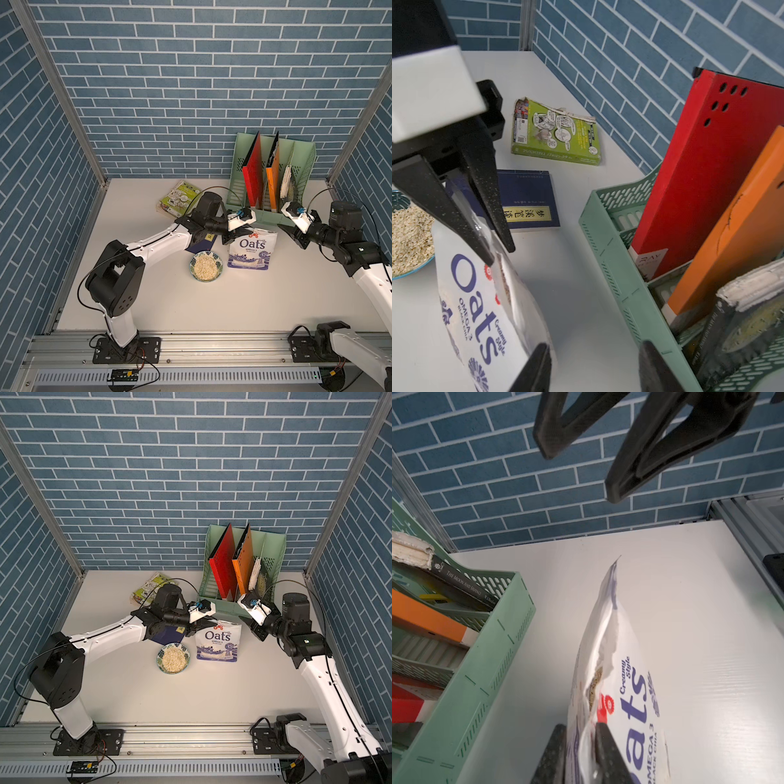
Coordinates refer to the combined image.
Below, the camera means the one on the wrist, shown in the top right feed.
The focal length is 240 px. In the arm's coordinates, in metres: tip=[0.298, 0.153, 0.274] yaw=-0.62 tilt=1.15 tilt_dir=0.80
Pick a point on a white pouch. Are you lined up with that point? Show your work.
White pouch: pixel (474, 297)
Spot straight below the gripper: (521, 391)
Offset right in the picture ≈ -0.062 m
Offset up in the picture ≈ 0.049 m
Picture right, in the arm's axes = (cos(yaw), sin(yaw)) = (cos(-0.62), sin(-0.62)) = (0.814, -0.581)
Picture up, in the arm's axes = (-sin(yaw), cos(yaw)) = (0.581, 0.814)
Move = offset right * picture right + offset up * picture up = -0.062 * (0.814, -0.581) + 0.049 * (0.581, 0.814) = (-0.022, 0.076) m
New position = tip + move = (0.298, 0.153) + (-0.022, 0.076) = (0.276, 0.229) m
Distance to move = sqrt((-0.022)^2 + 0.076^2) = 0.079 m
Lined up (within 0.02 m)? 0.079 >= 0.02, so no
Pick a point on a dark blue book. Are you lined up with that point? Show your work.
Dark blue book: pixel (532, 195)
Spot straight below the gripper: (521, 391)
Offset right in the picture ≈ -0.032 m (measured parallel to the ground, though from here the point appears right of the landing spot)
Offset up in the picture ≈ 0.291 m
Picture right, in the arm's axes = (cos(yaw), sin(yaw)) = (cos(-0.62), sin(-0.62)) = (0.814, -0.581)
Picture up, in the arm's axes = (-sin(yaw), cos(yaw)) = (0.581, 0.814)
Move = offset right * picture right + offset up * picture up = -0.032 * (0.814, -0.581) + 0.291 * (0.581, 0.814) = (0.143, 0.255) m
New position = tip + move = (0.298, 0.153) + (0.143, 0.255) = (0.441, 0.408) m
Distance to move = sqrt(0.143^2 + 0.255^2) = 0.292 m
Lined up (within 0.02 m)? 0.292 >= 0.02, so no
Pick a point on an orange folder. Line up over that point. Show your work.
Orange folder: pixel (775, 217)
Spot straight below the gripper: (521, 391)
Offset right in the picture ≈ 0.209 m
Offset up in the picture ≈ 0.133 m
Picture right, in the arm's axes = (cos(yaw), sin(yaw)) = (cos(-0.62), sin(-0.62)) = (0.814, -0.581)
Picture up, in the arm's axes = (-sin(yaw), cos(yaw)) = (0.581, 0.814)
Move = offset right * picture right + offset up * picture up = 0.209 * (0.814, -0.581) + 0.133 * (0.581, 0.814) = (0.247, -0.013) m
New position = tip + move = (0.298, 0.153) + (0.247, -0.013) = (0.545, 0.140) m
Distance to move = sqrt(0.247^2 + (-0.013)^2) = 0.247 m
Lined up to begin with (within 0.02 m)? 0.247 >= 0.02, so no
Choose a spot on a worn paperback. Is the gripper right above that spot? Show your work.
Worn paperback: pixel (765, 301)
Spot straight below the gripper: (521, 391)
Offset right in the picture ≈ 0.208 m
Offset up in the picture ≈ 0.067 m
Picture right, in the arm's axes = (cos(yaw), sin(yaw)) = (cos(-0.62), sin(-0.62)) = (0.814, -0.581)
Picture up, in the arm's axes = (-sin(yaw), cos(yaw)) = (0.581, 0.814)
Move = offset right * picture right + offset up * picture up = 0.208 * (0.814, -0.581) + 0.067 * (0.581, 0.814) = (0.208, -0.066) m
New position = tip + move = (0.298, 0.153) + (0.208, -0.066) = (0.506, 0.087) m
Distance to move = sqrt(0.208^2 + (-0.066)^2) = 0.218 m
Lined up (within 0.02 m)? 0.218 >= 0.02, so no
